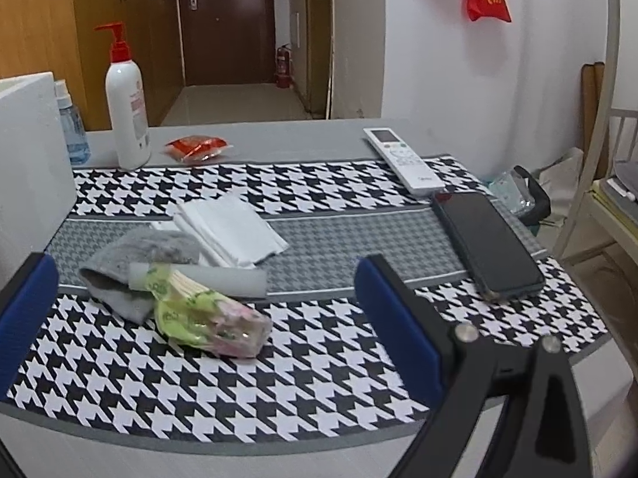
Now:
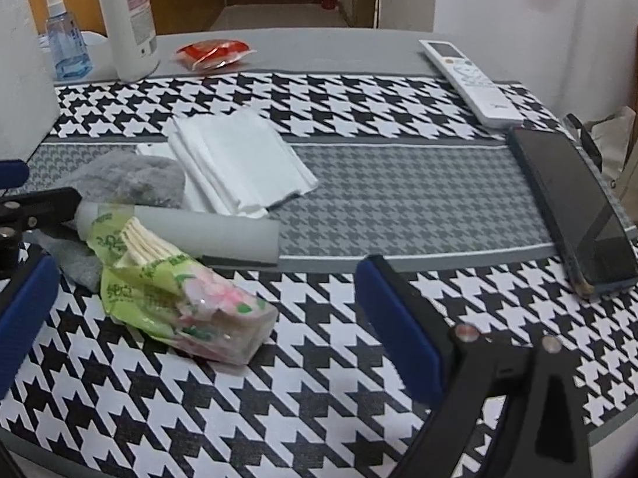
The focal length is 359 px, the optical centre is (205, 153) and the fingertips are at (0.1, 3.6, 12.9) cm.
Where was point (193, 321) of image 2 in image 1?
[225, 326]
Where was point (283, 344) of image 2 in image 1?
[277, 344]
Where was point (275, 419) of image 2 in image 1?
[280, 388]
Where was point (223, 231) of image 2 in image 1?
[229, 278]
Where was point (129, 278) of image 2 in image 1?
[177, 306]
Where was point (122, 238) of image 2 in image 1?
[169, 282]
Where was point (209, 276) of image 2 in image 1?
[231, 301]
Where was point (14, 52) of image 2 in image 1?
[46, 146]
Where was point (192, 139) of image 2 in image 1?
[195, 218]
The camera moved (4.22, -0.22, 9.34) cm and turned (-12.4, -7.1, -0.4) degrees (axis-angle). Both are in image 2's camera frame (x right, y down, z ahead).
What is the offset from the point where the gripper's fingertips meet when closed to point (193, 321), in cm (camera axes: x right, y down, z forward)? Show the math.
Match in image 1: (225, 326)
Lens distortion: too large to triangulate
Depth by eye: about 12.6 cm
Right of the camera: about -0.5 cm
Down from the camera: about 6.4 cm
From the fingertips = (right, down, depth) - fingertips = (-0.5, 6.4, 12.6) - (0.1, 3.6, 12.9) = (-0.6, 2.8, -0.3) cm
Between the fingers? no
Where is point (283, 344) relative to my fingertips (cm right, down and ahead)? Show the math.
Match in image 1: (277, 344)
Lens distortion: too large to triangulate
Depth by eye: about 14.2 cm
Right of the camera: about 3.5 cm
Down from the camera: about 8.6 cm
From the fingertips = (right, down, depth) - fingertips = (3.5, 8.6, 14.2) - (0.1, 3.6, 12.9) = (3.4, 5.0, 1.3) cm
Between the fingers? no
